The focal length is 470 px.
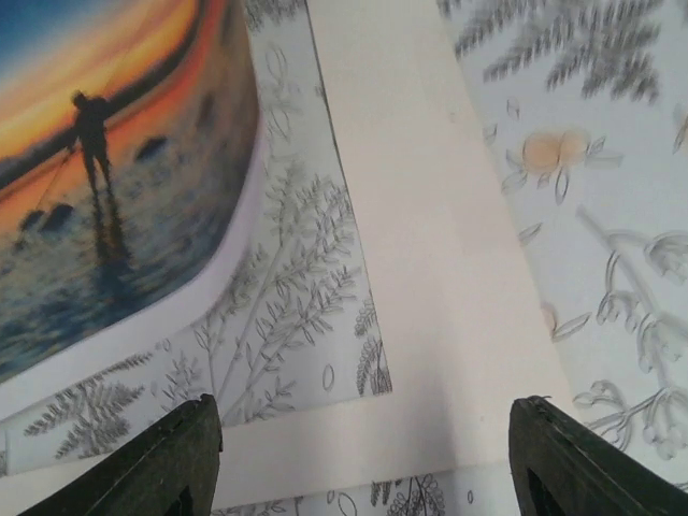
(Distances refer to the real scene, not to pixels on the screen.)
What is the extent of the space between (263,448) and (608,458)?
0.118m

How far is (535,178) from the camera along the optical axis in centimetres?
14.7

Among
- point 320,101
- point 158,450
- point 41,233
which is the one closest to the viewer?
point 158,450

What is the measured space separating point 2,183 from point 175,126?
0.110 m

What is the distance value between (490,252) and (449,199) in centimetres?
2.3

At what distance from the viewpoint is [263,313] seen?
0.556ft

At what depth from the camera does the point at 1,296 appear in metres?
0.222

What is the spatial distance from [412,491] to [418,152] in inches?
4.33

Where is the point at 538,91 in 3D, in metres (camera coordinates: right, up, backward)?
(0.065, 0.056, -0.154)

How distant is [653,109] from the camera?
0.140m

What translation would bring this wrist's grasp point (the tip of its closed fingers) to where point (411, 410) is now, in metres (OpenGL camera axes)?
(0.017, -0.013, -0.047)

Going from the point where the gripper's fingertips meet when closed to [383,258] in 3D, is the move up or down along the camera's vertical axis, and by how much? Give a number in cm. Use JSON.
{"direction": "up", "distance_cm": 3.4}

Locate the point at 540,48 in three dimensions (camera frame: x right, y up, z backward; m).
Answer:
(0.068, 0.072, -0.157)

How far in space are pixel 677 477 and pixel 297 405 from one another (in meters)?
0.108

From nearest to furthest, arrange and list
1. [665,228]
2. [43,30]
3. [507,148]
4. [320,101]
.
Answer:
[665,228] < [507,148] < [320,101] < [43,30]

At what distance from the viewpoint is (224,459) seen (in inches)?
6.32

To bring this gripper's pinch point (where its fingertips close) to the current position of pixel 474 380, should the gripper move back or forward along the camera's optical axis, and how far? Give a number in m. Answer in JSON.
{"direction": "forward", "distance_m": 0.043}

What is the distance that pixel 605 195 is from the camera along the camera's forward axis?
138 millimetres

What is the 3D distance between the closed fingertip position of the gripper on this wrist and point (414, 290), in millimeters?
64

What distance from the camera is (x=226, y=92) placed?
203 mm

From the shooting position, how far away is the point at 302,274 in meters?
0.168

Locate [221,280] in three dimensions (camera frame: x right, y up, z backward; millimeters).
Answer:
(-47, -8, -179)

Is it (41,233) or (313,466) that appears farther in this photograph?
(41,233)

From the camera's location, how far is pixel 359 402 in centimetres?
14.9

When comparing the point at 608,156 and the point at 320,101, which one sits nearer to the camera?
the point at 608,156

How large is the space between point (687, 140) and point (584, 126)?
2.9 centimetres

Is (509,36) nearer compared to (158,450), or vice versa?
(158,450)
